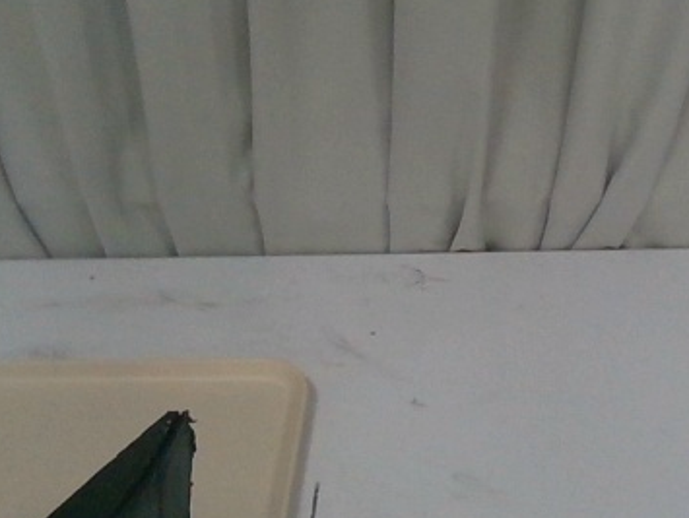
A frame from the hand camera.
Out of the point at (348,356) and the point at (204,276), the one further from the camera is the point at (204,276).
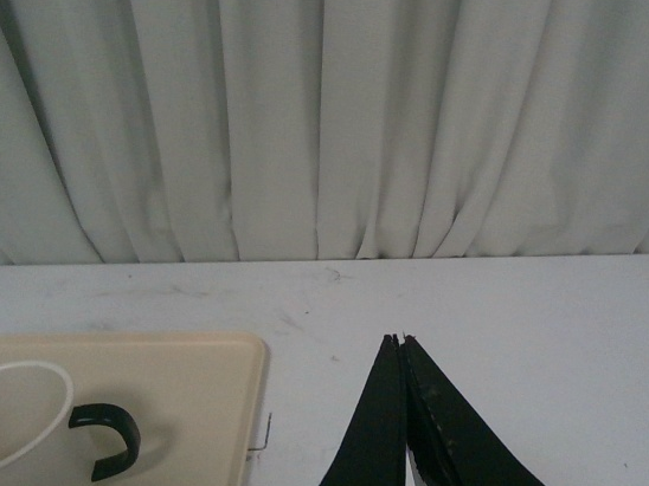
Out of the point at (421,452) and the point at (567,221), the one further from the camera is the point at (567,221).
